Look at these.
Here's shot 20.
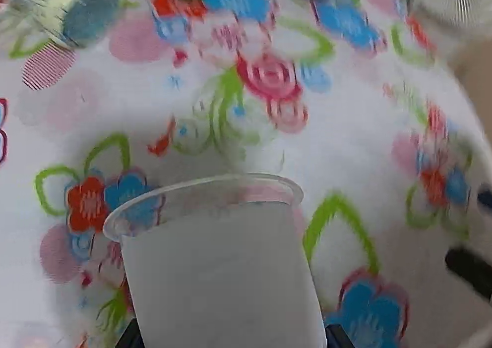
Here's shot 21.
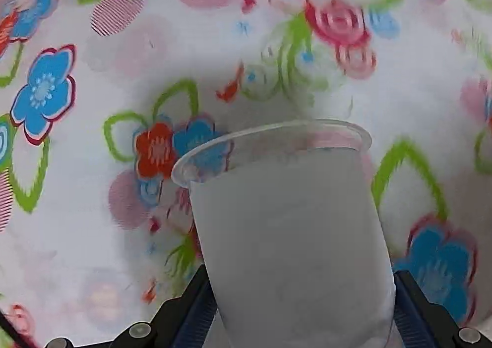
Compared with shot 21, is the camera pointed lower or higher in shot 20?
higher
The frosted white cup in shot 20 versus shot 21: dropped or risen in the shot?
dropped
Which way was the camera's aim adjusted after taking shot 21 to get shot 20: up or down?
up
